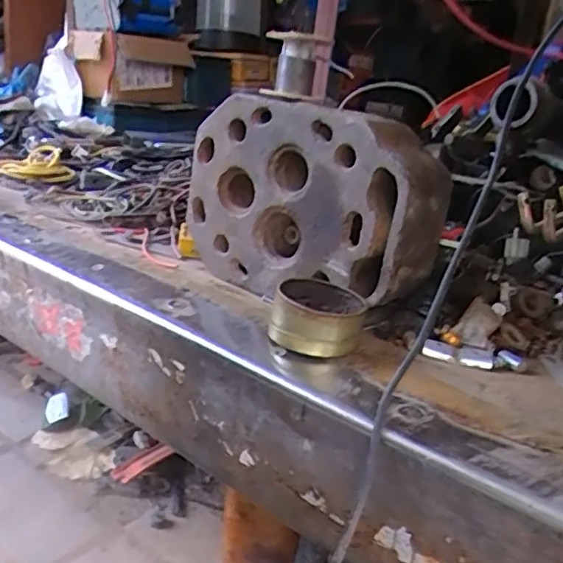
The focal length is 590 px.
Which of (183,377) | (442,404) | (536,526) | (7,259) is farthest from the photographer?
(7,259)

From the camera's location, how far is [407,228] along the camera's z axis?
0.424 metres

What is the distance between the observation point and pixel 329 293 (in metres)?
0.447

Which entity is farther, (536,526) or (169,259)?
(169,259)

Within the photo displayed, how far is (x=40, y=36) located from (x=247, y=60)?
1.483 feet

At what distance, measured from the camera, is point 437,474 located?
1.044ft

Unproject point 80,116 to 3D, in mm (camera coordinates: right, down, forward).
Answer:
(-363, -298, 1068)

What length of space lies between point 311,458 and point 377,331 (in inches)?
4.94

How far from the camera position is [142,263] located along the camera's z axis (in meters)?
0.538

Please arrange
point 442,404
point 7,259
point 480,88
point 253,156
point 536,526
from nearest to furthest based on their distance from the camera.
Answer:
1. point 536,526
2. point 442,404
3. point 253,156
4. point 7,259
5. point 480,88

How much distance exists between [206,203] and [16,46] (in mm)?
992

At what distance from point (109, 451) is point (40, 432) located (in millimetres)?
101

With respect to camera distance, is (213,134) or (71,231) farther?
(71,231)

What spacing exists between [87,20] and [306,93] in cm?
73.3

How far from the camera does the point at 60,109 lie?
1036mm

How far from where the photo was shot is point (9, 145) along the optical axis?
0.944m

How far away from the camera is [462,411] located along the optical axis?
35.6 centimetres

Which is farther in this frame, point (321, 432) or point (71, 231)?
point (71, 231)

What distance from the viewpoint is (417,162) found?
436 millimetres

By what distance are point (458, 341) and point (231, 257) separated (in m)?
0.204

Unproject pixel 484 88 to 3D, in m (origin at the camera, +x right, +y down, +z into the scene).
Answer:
(0.377, -0.358, 1.096)

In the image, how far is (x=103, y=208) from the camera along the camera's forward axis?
68.3 cm

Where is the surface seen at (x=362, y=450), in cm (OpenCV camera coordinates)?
(4.8, 10.0, 34.7)
